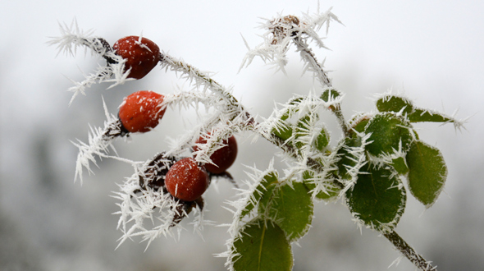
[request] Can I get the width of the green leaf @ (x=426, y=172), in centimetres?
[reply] Roughly 1.1 centimetres.
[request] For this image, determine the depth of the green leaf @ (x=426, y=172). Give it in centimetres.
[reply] Roughly 11.8 centimetres.
